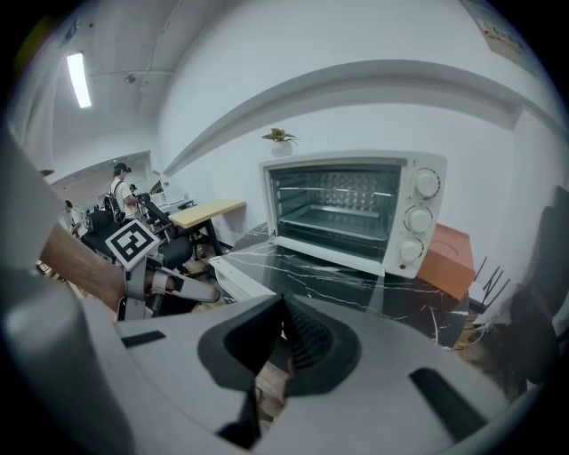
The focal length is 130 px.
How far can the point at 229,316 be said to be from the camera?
0.067 metres

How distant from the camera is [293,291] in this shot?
0.272 metres

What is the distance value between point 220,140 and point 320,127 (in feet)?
3.392

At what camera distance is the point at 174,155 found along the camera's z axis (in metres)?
1.621

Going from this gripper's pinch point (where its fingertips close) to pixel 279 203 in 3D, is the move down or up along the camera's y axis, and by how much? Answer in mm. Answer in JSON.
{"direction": "up", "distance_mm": 133}

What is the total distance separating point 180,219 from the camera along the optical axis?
3.078 ft

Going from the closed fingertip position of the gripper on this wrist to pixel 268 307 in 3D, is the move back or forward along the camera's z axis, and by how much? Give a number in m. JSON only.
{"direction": "back", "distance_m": 0.023}

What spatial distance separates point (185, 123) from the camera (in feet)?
3.784

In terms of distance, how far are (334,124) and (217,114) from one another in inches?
37.35

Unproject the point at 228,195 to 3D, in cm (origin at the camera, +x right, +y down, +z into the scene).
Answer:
(-65.5, -36.3, 139.6)

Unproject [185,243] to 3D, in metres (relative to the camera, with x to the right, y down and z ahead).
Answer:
(-0.941, 0.143, 1.063)

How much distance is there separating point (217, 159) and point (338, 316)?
165.5 centimetres

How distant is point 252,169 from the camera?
1061mm

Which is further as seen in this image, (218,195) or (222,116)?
(218,195)

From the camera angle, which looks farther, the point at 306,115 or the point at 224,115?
the point at 224,115

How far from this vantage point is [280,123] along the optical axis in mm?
780

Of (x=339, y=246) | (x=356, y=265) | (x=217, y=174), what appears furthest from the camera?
(x=217, y=174)

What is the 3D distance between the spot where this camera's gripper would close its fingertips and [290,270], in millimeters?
237

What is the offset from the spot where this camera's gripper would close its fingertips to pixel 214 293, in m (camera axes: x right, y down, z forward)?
(-0.107, 0.050, 0.078)

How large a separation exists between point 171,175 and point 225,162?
240.3 centimetres

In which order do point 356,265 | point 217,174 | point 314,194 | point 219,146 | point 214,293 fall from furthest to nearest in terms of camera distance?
point 217,174 → point 219,146 → point 314,194 → point 356,265 → point 214,293

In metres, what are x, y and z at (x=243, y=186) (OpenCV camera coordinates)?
(-0.416, -0.403, 1.206)

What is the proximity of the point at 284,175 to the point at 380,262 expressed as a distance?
0.336 m

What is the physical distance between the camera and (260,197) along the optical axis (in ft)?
3.715

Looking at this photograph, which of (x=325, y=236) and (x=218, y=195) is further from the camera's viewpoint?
(x=218, y=195)

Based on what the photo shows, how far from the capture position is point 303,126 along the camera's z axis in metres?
0.713

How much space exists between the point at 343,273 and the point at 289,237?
0.618 ft
